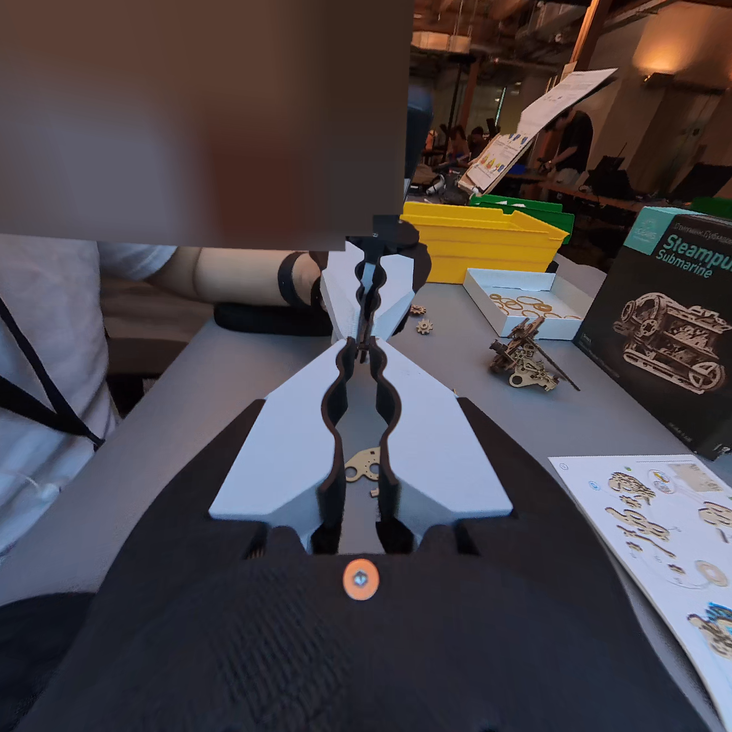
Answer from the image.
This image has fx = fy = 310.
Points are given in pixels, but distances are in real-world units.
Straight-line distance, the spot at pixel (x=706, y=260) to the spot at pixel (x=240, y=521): 40.5 centimeters.
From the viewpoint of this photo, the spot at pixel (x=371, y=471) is 24.1 centimeters away.
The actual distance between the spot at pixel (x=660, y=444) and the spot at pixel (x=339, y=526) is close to 30.5 centimeters.
